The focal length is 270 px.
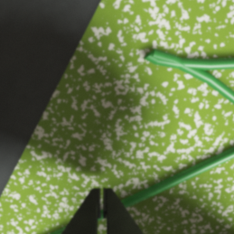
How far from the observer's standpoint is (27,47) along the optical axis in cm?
11.3

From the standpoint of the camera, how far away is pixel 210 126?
131mm

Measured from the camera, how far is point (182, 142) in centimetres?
13.5

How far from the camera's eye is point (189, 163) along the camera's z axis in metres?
0.140

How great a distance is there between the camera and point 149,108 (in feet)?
0.415

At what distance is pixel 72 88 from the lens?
0.397ft

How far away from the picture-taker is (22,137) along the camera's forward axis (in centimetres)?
13.1

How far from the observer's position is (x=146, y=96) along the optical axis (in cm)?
12.4
